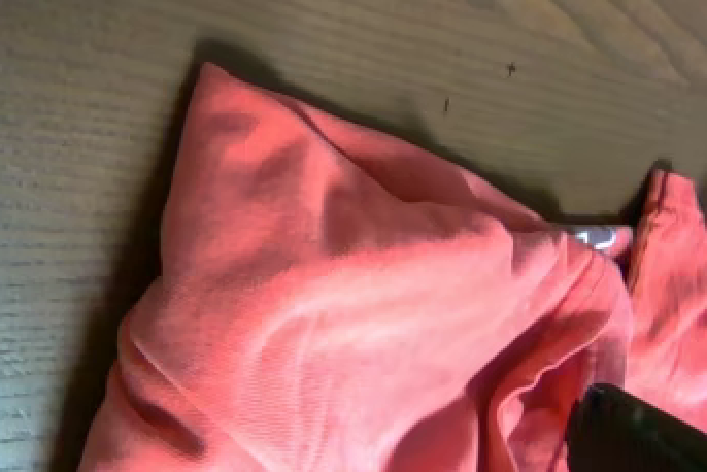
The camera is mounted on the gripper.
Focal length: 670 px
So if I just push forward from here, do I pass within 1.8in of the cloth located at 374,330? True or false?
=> false
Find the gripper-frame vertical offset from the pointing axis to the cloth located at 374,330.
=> 5.7cm down
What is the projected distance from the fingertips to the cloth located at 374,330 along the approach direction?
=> 9.3cm
